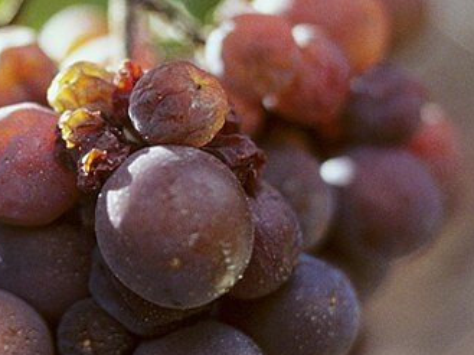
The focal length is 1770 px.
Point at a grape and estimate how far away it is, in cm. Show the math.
Pixel: (175, 227)
Edge pixels: (130, 156), (221, 293)
Apparent span = sqrt((221 - 130)^2 + (293 - 156)^2) = 164 px
True span ≈ 1.6 cm
Depth = focal length * true span / apparent span = 1770 * 1.6 / 164 = 17.3 cm
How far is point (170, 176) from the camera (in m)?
0.170
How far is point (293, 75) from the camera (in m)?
0.202
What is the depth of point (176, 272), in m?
0.169
